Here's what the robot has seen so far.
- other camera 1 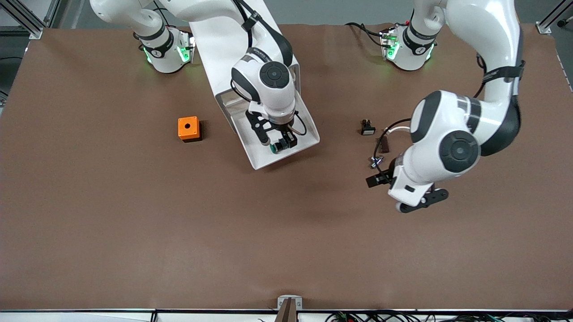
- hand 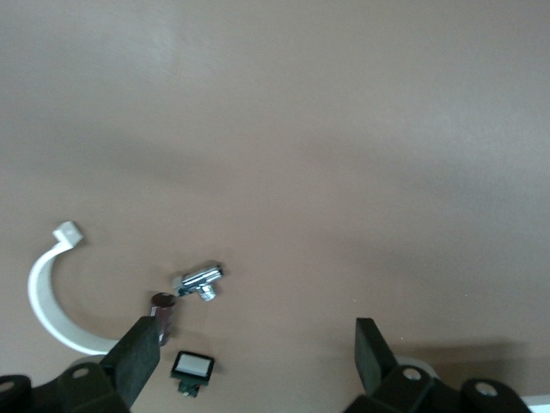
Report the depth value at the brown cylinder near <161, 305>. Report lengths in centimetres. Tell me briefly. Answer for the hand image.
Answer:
About 39.7 cm from the camera.
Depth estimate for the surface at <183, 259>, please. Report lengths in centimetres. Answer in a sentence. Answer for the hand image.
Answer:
That's 40.0 cm.
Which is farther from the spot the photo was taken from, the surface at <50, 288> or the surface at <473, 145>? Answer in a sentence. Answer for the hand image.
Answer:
The surface at <50, 288> is more distant.
